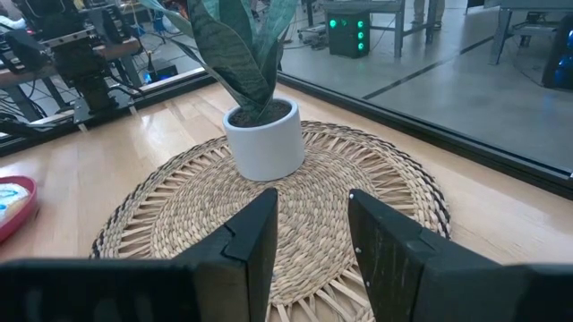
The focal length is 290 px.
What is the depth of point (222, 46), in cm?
26.5
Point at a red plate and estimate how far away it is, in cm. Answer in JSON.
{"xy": [12, 223], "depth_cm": 35.7}
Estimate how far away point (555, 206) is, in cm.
27.1
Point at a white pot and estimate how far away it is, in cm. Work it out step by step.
Pixel: (267, 146)
Endpoints: (230, 149), (301, 133)
Apparent size = √((301 − 230)² + (149 − 133)²) = 73 px
Physical size ≈ 9.1 cm
Depth = focal length × physical size / apparent size = 290 × 9.1 / 73 = 36.2 cm
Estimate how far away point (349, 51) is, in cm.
293.2
